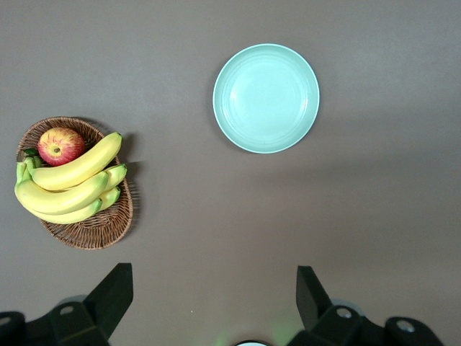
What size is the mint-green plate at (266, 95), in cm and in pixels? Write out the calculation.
Real size ≈ 19.7 cm
Edge pixels: (266, 44), (266, 153)
Size in the image = 153 - 44 = 109 px
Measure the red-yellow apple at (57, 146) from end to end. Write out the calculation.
Real size ≈ 7.6 cm
Edge pixels: (40, 155), (80, 135)
Size in the image = √((80 - 40)² + (155 - 135)²) = 45 px
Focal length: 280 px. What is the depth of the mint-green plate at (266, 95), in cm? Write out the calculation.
Distance from the camera = focal length · real size / size in the image = 280 · 19.7 / 109 = 50.6 cm
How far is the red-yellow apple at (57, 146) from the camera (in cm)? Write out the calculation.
Distance from the camera = focal length · real size / size in the image = 280 · 7.6 / 45 = 47.3 cm
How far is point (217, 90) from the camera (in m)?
0.519
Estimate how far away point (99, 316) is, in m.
0.114
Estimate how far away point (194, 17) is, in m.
0.505
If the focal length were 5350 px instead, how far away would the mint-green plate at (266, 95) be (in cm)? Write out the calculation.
Distance from the camera = focal length · real size / size in the image = 5350 · 19.7 / 109 = 966.9 cm
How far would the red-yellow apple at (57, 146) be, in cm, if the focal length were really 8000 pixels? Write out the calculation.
Distance from the camera = focal length · real size / size in the image = 8000 · 7.6 / 45 = 1351.1 cm
